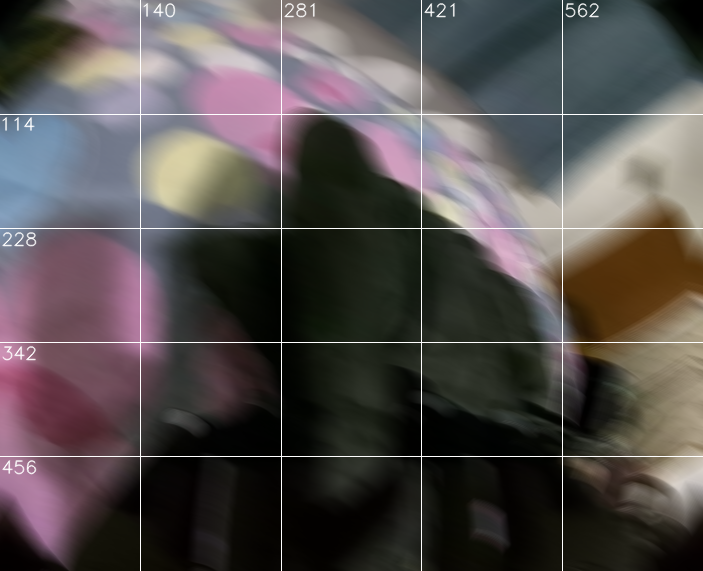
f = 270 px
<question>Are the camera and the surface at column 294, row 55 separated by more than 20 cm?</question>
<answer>Yes.</answer>
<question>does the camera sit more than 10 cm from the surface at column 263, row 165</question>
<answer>Yes.</answer>
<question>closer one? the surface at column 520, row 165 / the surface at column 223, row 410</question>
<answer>The surface at column 223, row 410.</answer>
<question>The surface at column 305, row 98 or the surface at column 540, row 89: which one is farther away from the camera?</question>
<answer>The surface at column 540, row 89.</answer>
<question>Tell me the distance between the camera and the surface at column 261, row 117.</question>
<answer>Roughly 23.8 cm.</answer>
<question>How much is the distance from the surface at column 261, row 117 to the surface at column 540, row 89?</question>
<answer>Roughly 96.3 cm.</answer>
